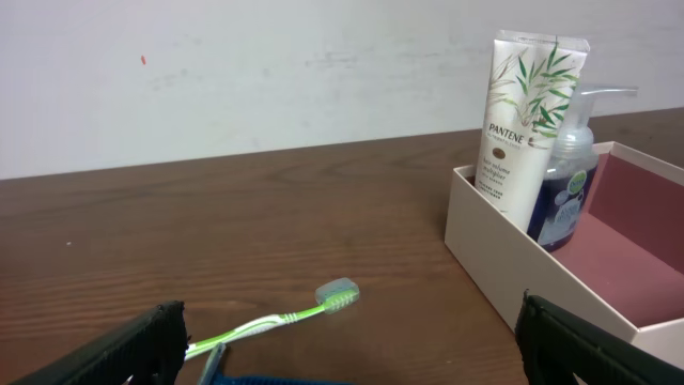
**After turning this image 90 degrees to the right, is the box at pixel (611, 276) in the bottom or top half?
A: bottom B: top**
A

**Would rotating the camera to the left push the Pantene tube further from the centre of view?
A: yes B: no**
A

